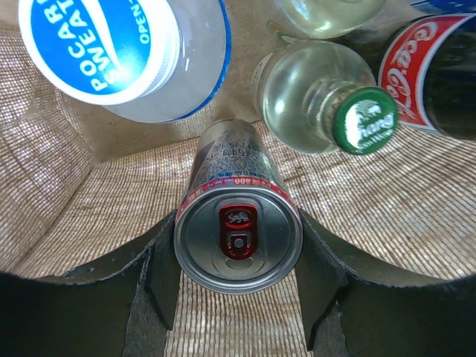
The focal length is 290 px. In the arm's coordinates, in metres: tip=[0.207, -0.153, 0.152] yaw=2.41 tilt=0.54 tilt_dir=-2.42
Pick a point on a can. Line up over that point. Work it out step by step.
Can: at (239, 232)
Going straight down, the gripper lands at: (239, 216)
Gap right in the image ≈ -0.002 m
Gap up in the image ≈ 0.009 m (measured in the arm's xy plane; from this camera angle, the point appears below the landing spot)
Image right, in the arm's axes = (cos(yaw), sin(yaw)) = (cos(2.41), sin(2.41)) = (-0.744, 0.668)
Image up, in the arm's axes = (-sin(yaw), cos(yaw)) = (-0.668, -0.744)
Move = gap right × image right + gap up × image up = -0.002 × (-0.744, 0.668) + 0.009 × (-0.668, -0.744) = (-0.005, -0.008) m
New position = tip + move = (0.207, -0.153) + (-0.005, -0.008) = (0.202, -0.161) m
Distance to move = √((-0.005)² + (-0.008)²) = 0.009 m
Lined up already (within 0.02 m)? 0.009 < 0.02, so yes
